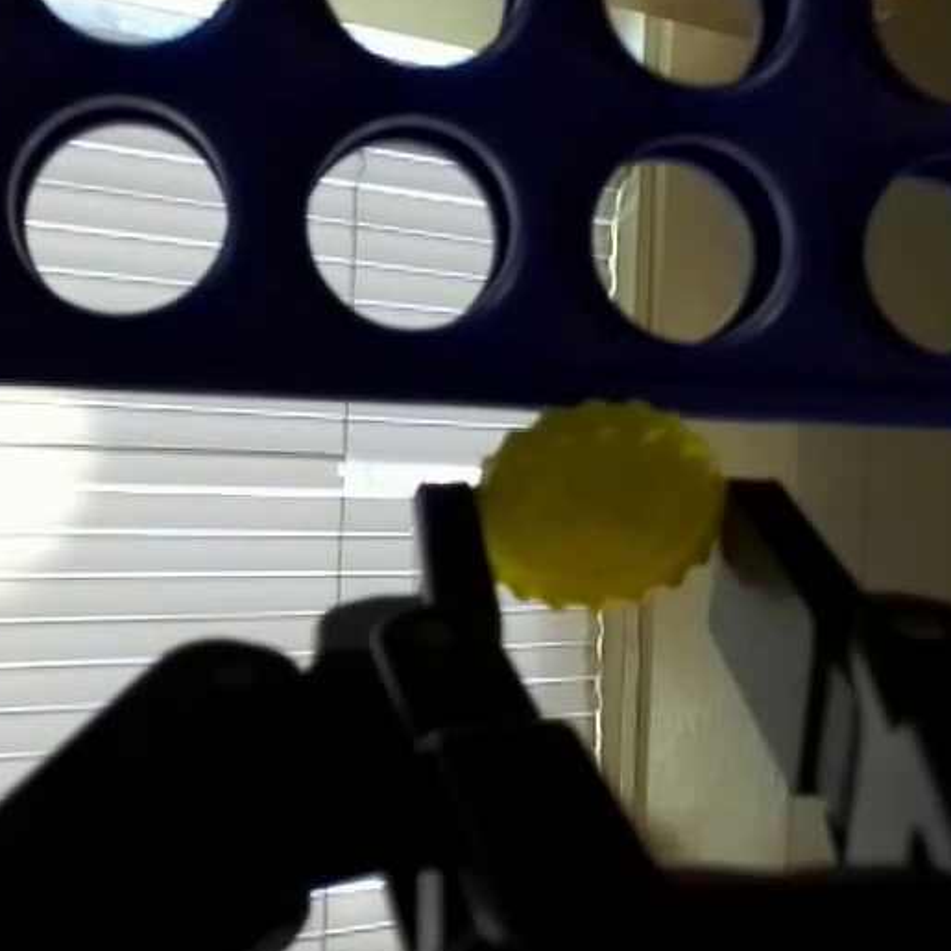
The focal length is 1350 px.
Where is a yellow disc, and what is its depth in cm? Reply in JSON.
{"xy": [604, 482], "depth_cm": 16.1}
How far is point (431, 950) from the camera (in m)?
0.106
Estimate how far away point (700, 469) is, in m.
0.162
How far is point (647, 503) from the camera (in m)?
0.162
